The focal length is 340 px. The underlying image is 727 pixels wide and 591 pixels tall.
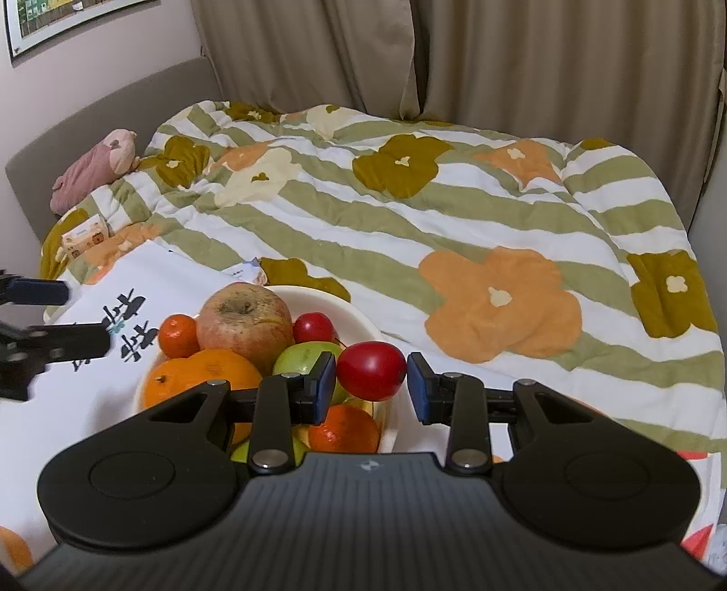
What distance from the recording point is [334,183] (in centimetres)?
81.5

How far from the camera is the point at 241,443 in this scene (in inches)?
5.97

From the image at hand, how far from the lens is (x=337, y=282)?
1.934 feet

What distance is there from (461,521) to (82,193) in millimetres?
1294

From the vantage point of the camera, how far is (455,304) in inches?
19.95

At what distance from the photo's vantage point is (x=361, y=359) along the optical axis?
5.42 inches

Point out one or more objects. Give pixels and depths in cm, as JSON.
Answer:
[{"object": "tissue pack", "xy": [87, 237], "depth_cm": 72.2}, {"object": "pink plush toy", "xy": [98, 166], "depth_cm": 81.8}, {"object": "small red fruit", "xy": [370, 371], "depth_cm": 13.5}]

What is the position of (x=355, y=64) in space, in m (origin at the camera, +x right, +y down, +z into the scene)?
(-0.045, -0.758, 1.012)

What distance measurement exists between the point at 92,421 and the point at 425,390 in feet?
1.048

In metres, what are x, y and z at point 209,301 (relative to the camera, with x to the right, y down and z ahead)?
(-0.114, 0.014, 0.225)

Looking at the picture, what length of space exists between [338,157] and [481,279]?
56.2cm

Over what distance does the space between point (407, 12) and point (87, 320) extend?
102.7cm

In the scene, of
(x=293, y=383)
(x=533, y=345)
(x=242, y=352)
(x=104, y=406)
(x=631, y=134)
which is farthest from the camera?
(x=631, y=134)

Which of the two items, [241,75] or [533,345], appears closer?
[533,345]

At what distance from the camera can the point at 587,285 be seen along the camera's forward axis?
0.472 metres

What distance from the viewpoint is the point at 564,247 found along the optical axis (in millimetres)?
533

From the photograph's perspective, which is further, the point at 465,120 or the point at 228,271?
the point at 465,120

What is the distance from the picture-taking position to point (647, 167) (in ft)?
1.929
